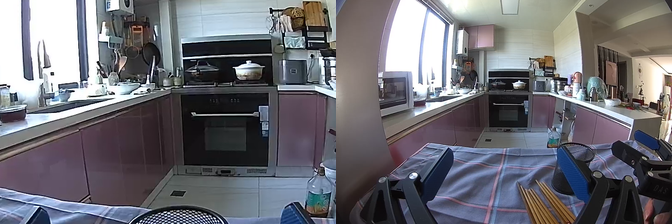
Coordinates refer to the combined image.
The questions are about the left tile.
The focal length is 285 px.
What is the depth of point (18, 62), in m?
1.642
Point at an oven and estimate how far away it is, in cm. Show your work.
Position in the image: (225, 129)
Endpoints: (178, 131), (275, 131)
Span in pixels = 275 − 178 = 97 px
True span ≈ 84.2 cm
Distance = focal length × true span ÷ span in pixels = 285 × 84.2 ÷ 97 = 247.4 cm
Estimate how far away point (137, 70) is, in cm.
277.0
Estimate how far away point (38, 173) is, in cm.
90.2
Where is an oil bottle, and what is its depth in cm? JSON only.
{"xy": [318, 194], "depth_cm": 152.8}
